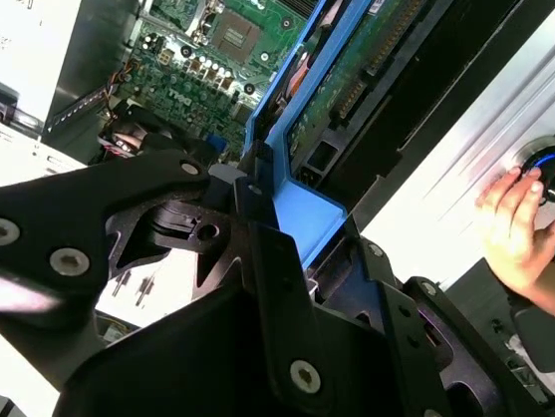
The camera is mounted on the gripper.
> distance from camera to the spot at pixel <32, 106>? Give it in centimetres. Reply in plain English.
Seen from the camera, the spot at pixel <32, 106> lies at a depth of 28.9 centimetres.
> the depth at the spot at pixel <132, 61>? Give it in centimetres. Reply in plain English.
Relative to the camera, the spot at pixel <132, 61> sits at a depth of 40.6 centimetres.
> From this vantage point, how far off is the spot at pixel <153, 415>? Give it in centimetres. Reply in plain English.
From the lens, the spot at pixel <153, 415> is about 5.6 centimetres away.
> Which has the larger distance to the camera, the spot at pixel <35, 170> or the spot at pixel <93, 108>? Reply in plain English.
Of the spot at pixel <35, 170> and the spot at pixel <93, 108>, the camera is farther from the spot at pixel <93, 108>.
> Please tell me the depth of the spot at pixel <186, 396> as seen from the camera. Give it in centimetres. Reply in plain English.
Along the camera's viewing axis, the spot at pixel <186, 396> is 6.0 centimetres out.
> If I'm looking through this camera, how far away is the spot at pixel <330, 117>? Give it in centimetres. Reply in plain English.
The distance from the camera to the spot at pixel <330, 117> comes out to 13.4 centimetres.
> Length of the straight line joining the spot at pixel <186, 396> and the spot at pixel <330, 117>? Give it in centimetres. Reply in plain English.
A string stretched from the spot at pixel <186, 396> to the spot at pixel <330, 117> would measure 10.0 centimetres.
